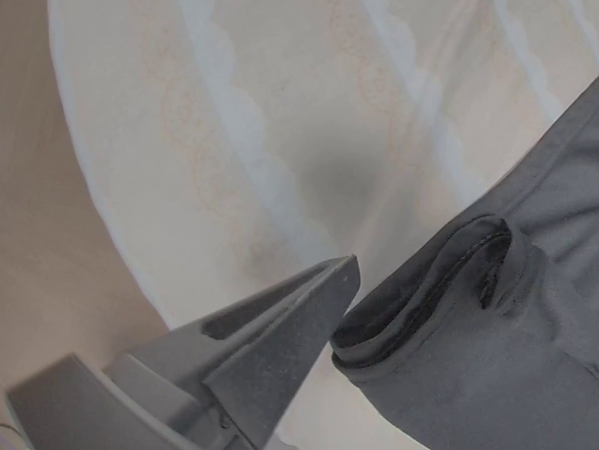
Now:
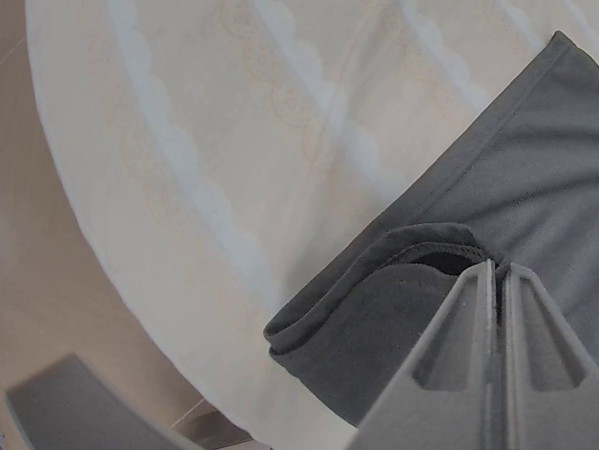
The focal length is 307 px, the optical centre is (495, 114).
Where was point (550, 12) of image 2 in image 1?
out of view
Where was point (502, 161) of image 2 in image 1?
[568, 173]
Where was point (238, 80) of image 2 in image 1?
[322, 49]
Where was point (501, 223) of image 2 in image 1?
[557, 235]
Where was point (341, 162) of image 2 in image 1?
[427, 157]
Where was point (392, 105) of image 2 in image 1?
[479, 103]
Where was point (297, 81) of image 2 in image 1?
[388, 62]
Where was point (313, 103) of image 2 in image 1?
[404, 89]
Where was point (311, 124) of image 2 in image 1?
[399, 112]
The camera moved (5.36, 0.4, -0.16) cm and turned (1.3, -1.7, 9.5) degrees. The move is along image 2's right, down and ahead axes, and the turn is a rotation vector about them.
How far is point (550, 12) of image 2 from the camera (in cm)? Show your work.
Match in image 1: out of view, so can't triangulate
Estimated depth ≈ 26.4 cm
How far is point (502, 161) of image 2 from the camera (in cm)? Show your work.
Match in image 1: (568, 173)
Lens distortion: small
Without the rotation = (568, 173) rotated by (-1.3, 1.7, -9.5) degrees = (587, 167)
Shift in x = 587 - 502 = 85 px
Pixels from centre = 587 - 495 = 92 px
Depth = (focal length · move right - pixels from centre · move ahead) / shift = (307 · 5.36 - 92 · (-0.16)) / 85 = (1645.52 - (-14.72)) / 85 = 1660.24 / 85 = 19.5 cm
